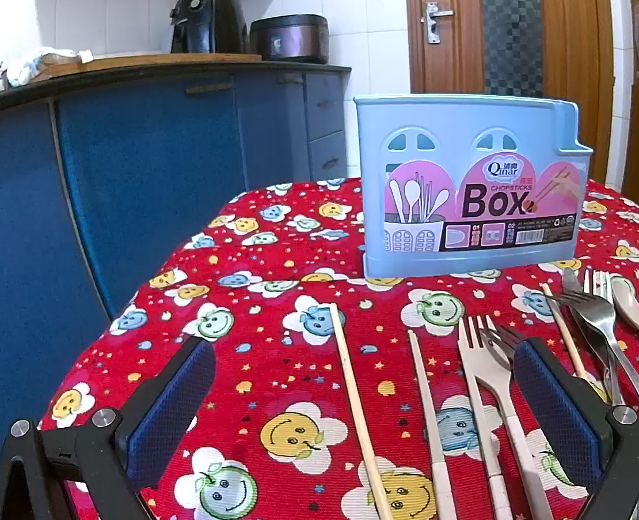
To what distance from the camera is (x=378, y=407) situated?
0.532 ft

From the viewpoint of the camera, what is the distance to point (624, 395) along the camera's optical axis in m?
0.125

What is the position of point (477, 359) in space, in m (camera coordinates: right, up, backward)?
(0.084, -0.055, -0.174)

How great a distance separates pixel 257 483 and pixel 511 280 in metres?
0.209

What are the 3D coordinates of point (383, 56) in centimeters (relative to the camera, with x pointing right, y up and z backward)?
(24.5, 83.7, -128.3)

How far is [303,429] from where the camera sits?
6.05 inches

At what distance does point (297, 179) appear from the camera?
1130 millimetres

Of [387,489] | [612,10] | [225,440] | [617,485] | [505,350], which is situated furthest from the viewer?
[612,10]

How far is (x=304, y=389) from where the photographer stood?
0.178 m

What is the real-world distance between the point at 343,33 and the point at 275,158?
2.519ft

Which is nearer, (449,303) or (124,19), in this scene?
(449,303)

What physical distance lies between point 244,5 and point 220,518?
183.8 cm

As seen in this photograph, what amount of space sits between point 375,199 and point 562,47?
137.9 cm

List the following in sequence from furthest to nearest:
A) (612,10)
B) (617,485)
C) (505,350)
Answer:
(612,10) → (505,350) → (617,485)

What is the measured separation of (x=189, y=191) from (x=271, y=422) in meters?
0.618

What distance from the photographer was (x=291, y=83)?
99.7cm

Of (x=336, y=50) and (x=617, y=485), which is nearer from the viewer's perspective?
(x=617, y=485)

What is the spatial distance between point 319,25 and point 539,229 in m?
1.228

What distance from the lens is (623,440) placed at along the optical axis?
4.8 cm

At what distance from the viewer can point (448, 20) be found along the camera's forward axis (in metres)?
1.090

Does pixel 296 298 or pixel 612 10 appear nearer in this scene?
pixel 296 298

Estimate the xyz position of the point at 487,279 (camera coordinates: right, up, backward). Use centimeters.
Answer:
(11.7, -1.5, -23.1)

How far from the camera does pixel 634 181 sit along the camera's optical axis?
0.884 metres
